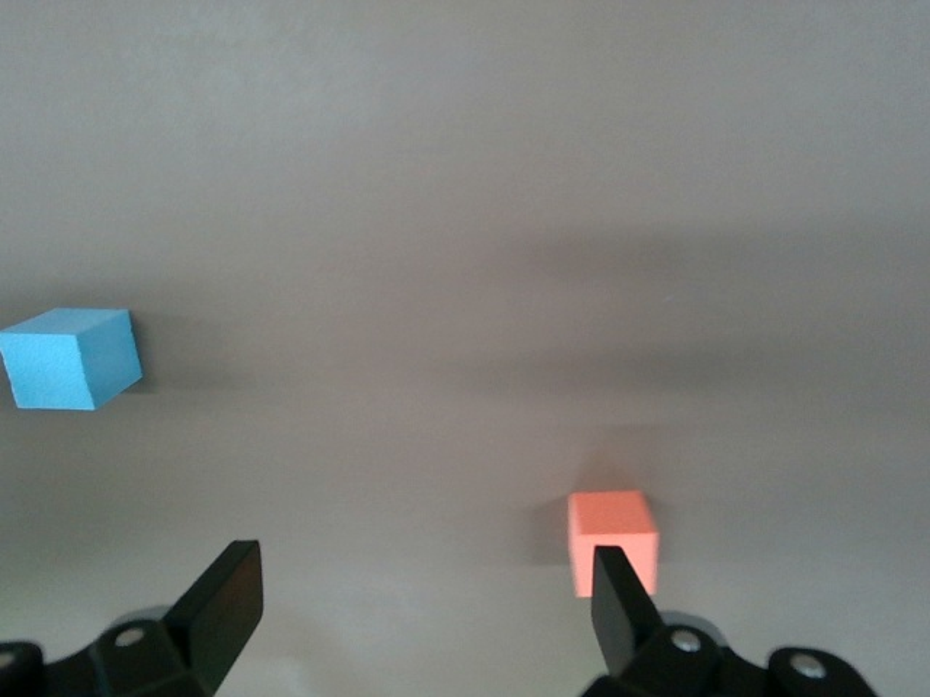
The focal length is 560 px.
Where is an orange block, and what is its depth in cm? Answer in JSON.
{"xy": [605, 519], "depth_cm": 46.2}
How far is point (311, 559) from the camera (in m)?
0.530
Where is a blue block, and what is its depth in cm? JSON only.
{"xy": [73, 359], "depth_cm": 39.4}
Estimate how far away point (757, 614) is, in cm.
53.4
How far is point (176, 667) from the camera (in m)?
0.102
